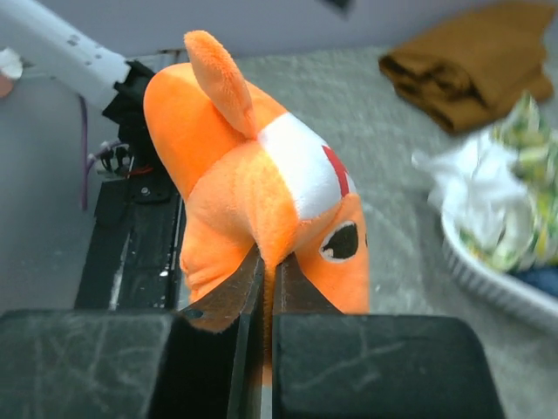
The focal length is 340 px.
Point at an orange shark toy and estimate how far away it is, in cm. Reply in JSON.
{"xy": [258, 179], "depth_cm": 13.0}
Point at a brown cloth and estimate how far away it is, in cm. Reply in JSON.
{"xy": [466, 70], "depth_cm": 54.4}
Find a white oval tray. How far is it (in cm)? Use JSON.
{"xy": [516, 297], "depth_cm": 35.3}
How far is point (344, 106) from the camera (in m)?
0.617
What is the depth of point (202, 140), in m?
0.150
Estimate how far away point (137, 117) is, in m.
0.456
